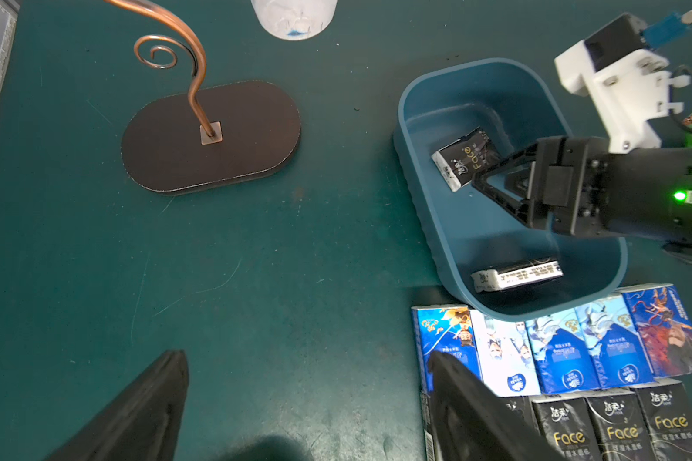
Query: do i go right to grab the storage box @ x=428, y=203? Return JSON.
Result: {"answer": true}
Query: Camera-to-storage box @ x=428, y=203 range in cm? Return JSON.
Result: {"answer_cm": 27.8}
